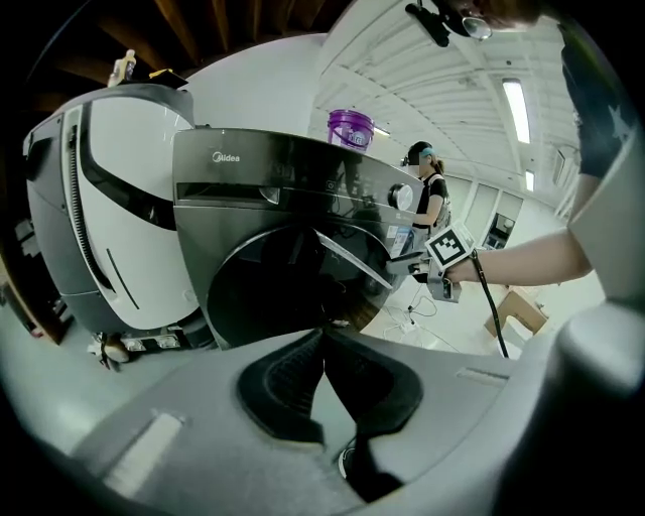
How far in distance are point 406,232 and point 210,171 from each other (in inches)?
19.52

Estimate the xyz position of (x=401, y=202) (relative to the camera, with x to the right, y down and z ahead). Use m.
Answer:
(0.195, -0.132, 0.335)

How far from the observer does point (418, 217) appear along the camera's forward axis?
0.913 m

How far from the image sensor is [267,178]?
0.233 metres

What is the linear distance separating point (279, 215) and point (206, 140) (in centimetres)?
18.0

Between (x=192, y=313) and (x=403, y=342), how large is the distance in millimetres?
1506

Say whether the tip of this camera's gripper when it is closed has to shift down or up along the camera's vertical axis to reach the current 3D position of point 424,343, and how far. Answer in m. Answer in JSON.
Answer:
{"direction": "down", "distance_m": 0.759}

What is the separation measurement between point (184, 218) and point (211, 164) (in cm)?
11.0

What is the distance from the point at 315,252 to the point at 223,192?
0.647ft

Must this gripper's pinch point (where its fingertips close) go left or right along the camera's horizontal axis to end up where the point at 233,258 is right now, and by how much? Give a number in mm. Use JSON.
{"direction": "left", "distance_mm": 168}

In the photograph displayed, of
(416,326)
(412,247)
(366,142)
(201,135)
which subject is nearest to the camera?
(201,135)

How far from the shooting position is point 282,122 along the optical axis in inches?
47.92

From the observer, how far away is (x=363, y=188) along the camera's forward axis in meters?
0.299

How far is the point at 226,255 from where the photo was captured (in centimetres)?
28.0

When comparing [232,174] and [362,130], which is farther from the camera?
[362,130]

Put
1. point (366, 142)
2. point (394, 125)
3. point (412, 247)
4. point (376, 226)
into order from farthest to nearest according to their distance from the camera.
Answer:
1. point (394, 125)
2. point (412, 247)
3. point (366, 142)
4. point (376, 226)

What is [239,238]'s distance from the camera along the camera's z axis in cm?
27.1

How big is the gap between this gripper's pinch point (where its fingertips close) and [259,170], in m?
0.250

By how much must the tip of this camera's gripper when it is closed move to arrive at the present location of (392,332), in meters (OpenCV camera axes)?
(0.641, 0.639, 1.125)

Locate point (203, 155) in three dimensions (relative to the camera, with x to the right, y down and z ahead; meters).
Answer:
(-0.190, -0.162, 0.183)

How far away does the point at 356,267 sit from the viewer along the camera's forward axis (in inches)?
13.40

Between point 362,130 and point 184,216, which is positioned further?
point 362,130

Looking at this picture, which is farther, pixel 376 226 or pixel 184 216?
pixel 376 226

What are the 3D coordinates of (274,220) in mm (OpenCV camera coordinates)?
(-87, -67, 274)

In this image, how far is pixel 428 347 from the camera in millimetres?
1111

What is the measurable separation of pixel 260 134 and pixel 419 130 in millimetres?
4425

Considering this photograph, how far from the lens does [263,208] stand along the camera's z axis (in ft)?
0.845
